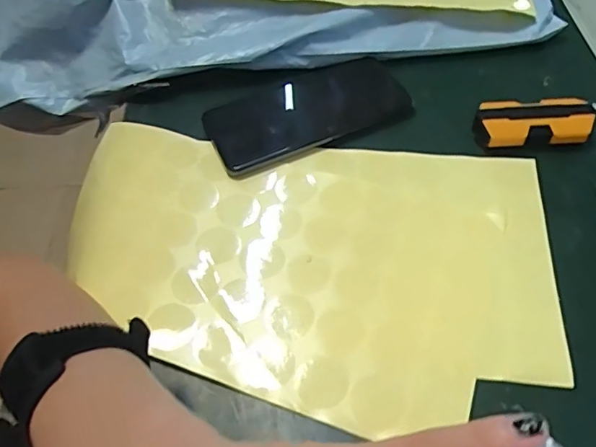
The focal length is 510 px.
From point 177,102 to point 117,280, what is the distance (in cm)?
17.4

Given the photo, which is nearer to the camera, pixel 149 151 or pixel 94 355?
pixel 94 355

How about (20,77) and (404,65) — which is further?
(20,77)

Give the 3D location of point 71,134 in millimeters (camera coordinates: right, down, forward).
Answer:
(-711, -280, 1607)

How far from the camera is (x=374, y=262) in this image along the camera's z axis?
1.085ft

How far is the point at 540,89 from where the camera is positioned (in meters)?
0.418

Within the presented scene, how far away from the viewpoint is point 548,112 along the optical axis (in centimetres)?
37.1

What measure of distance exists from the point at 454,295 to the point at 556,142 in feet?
0.485

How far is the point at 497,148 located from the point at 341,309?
170mm

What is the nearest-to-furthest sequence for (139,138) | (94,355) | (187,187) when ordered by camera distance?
(94,355), (187,187), (139,138)

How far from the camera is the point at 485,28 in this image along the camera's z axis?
1.448 ft

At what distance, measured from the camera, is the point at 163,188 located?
0.368m

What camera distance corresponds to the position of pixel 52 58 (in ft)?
1.564

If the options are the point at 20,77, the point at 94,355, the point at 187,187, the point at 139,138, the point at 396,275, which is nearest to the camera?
the point at 94,355

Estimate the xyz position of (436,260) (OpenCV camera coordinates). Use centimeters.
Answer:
(8.8, 2.4, 32.8)

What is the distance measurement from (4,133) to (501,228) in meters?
1.718

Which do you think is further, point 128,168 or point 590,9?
point 590,9

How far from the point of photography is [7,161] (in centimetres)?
168.8

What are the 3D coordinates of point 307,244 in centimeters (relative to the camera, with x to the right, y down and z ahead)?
(0.7, 1.4, 34.5)

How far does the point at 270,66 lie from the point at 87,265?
0.224 meters

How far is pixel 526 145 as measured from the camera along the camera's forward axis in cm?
36.9

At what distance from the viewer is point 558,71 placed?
0.423 meters

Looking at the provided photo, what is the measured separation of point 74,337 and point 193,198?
15.4 cm
